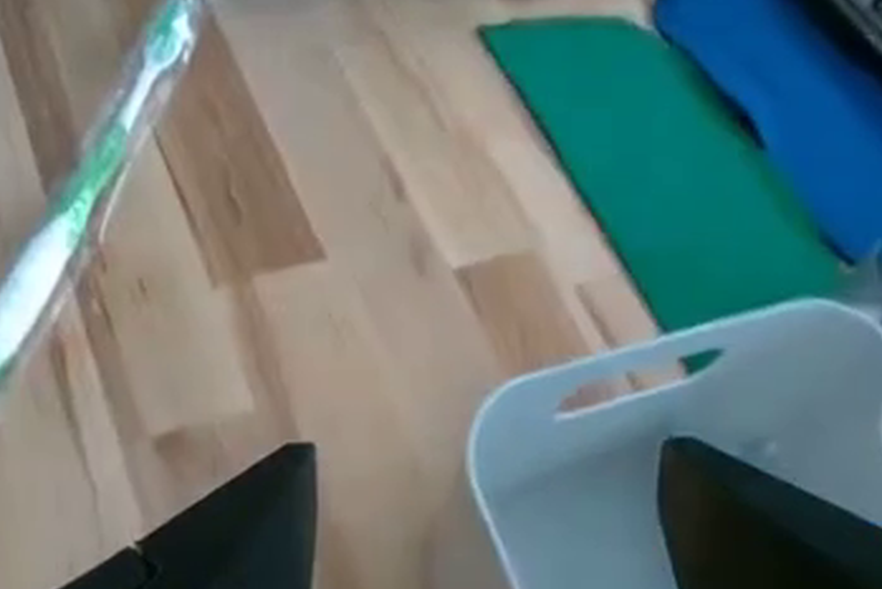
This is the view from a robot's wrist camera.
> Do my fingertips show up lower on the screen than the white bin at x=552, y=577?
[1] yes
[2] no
2
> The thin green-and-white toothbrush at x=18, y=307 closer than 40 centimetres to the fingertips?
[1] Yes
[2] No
1
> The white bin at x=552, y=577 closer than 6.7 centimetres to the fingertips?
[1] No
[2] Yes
1
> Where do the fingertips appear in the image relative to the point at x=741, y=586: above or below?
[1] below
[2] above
2
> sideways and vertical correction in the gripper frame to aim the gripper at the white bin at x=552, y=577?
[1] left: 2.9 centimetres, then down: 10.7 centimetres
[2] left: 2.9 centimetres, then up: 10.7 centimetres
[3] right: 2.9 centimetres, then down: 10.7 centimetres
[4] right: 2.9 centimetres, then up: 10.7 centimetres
3
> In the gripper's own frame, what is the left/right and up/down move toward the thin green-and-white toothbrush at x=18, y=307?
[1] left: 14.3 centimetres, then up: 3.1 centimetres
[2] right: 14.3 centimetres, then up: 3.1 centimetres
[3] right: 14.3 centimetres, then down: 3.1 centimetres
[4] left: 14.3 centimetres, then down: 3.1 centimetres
4
